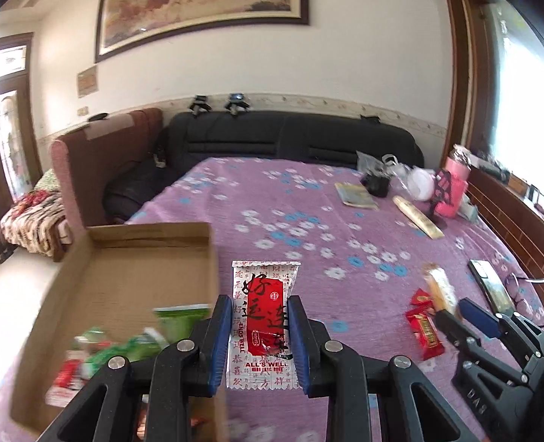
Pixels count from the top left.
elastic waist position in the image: Not found.
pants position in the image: Not found.
crinkly red-and-white packet (x, y): (264, 322)
